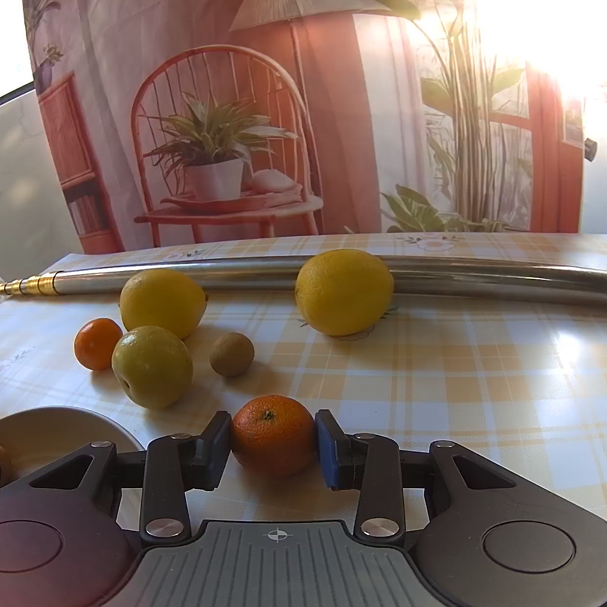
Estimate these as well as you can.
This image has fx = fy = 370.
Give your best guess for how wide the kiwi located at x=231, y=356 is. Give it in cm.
2.5

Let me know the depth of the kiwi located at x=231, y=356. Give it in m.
0.212

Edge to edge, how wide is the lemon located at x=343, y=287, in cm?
6.0

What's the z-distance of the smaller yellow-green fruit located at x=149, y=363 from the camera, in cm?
18.6

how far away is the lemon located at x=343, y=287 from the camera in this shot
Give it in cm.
20.6

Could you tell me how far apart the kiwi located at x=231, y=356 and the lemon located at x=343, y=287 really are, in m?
0.075

